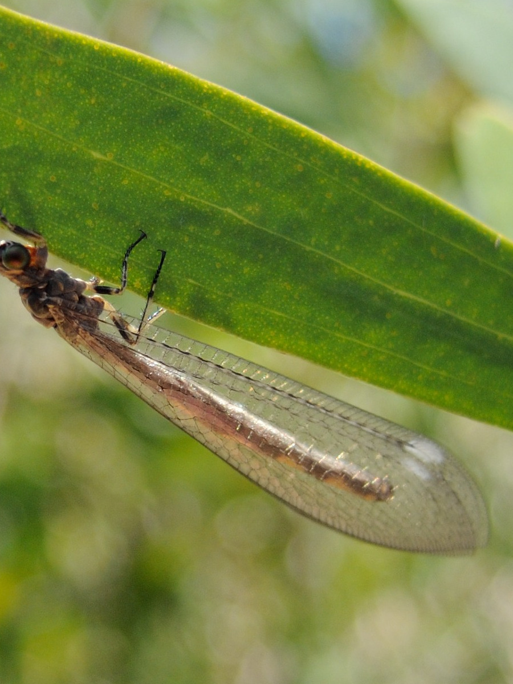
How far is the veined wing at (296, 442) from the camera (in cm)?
5.1
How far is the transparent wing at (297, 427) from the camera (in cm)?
5.1
